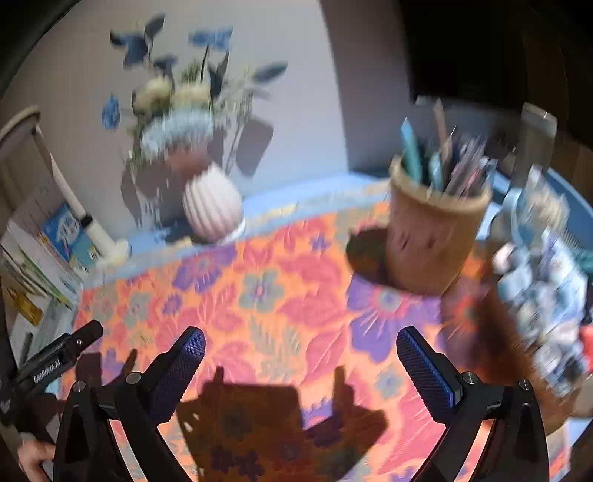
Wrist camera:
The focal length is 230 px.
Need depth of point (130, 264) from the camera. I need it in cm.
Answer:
37.7 cm.
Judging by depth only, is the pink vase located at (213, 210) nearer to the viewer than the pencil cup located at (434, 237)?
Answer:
No
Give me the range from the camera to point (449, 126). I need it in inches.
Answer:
Roughly 13.6 in.
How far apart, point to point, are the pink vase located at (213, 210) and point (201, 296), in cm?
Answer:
roughly 12.2 cm
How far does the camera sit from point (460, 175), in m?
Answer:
Depth: 0.134 m.
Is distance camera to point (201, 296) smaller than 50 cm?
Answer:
Yes
